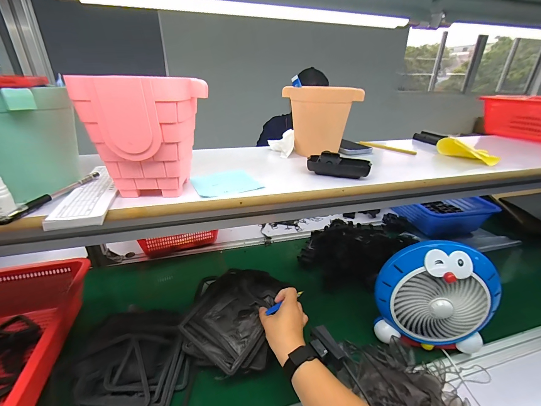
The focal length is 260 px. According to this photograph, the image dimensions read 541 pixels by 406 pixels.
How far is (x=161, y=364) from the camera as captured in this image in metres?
0.520

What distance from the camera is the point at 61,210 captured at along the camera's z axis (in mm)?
321

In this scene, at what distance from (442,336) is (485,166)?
1.214 ft

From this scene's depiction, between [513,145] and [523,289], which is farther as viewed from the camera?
[523,289]

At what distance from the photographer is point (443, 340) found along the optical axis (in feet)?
1.824

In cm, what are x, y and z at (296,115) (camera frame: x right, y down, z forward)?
(5.8, -19.2, 57.0)

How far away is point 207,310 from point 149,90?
45.0 cm

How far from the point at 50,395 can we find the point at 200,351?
0.259 m

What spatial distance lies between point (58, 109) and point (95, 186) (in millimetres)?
111

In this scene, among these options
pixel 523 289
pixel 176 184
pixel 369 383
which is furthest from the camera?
pixel 523 289

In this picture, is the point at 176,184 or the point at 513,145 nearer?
the point at 176,184

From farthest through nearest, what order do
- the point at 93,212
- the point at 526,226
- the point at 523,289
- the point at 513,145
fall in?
the point at 523,289, the point at 526,226, the point at 513,145, the point at 93,212

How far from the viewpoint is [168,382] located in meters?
0.488

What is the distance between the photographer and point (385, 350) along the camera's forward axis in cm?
56.6

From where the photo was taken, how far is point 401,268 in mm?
532

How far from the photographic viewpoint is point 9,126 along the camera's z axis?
31.1 cm

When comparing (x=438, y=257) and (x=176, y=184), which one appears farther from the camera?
(x=438, y=257)

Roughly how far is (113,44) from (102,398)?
1.379 metres

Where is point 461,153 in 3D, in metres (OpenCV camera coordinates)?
(0.426, -0.112, 0.583)

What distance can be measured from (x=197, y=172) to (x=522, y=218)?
124.7 centimetres

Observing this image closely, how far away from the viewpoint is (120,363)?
0.500 metres

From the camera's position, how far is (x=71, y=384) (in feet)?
1.538

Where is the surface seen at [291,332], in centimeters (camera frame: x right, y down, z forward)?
(3.7, 22.5, 45.3)
